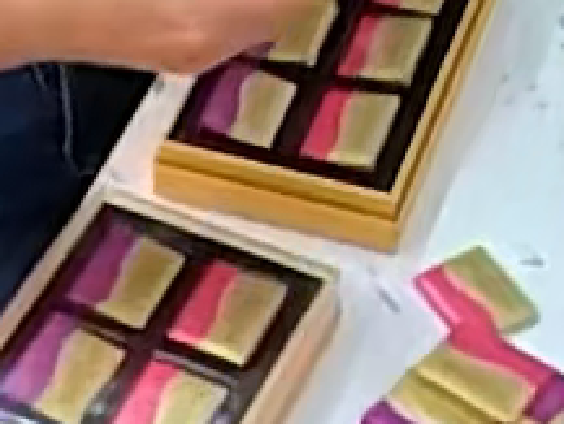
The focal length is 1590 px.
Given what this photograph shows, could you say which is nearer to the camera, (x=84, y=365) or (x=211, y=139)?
(x=84, y=365)

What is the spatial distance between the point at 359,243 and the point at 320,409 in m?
0.085

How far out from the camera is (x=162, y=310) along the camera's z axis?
1.965 ft

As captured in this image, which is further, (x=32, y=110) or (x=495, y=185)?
(x=32, y=110)

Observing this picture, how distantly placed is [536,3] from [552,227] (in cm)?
14.5

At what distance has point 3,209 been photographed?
87.8 cm

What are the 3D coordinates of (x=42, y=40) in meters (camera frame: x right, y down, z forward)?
(-0.084, -0.061, 0.558)

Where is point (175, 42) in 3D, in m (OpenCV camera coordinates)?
(-0.037, -0.059, 0.552)

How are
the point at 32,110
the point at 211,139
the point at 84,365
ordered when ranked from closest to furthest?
1. the point at 84,365
2. the point at 211,139
3. the point at 32,110

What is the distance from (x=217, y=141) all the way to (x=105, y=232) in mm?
68

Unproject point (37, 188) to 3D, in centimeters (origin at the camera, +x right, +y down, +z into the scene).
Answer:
(-13.7, -1.3, 88.7)

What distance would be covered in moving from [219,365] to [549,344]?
0.438 feet

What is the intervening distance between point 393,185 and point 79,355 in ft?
0.482

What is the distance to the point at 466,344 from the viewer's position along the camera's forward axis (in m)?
0.628

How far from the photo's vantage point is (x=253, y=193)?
26.01 inches

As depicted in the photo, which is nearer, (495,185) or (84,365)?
(84,365)

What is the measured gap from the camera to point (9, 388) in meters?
0.578

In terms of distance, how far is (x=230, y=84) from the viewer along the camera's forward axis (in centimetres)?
67.2

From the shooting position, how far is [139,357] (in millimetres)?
589

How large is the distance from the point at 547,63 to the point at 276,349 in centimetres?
22.1

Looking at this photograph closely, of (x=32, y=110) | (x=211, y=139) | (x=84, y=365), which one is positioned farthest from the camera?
(x=32, y=110)

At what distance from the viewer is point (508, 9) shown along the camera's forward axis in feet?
2.491

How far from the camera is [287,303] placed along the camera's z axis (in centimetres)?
59.9
